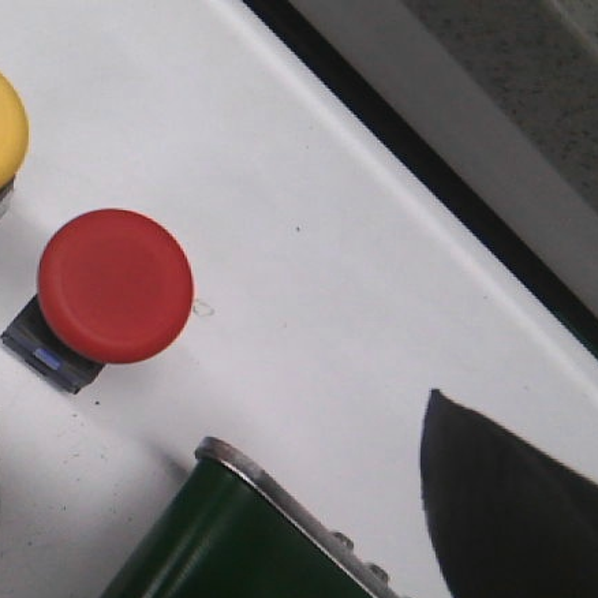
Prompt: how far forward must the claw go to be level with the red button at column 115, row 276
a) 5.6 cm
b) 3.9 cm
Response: a

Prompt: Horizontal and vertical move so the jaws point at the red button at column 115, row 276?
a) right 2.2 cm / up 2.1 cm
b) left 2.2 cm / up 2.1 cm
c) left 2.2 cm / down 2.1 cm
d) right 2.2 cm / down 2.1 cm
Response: b

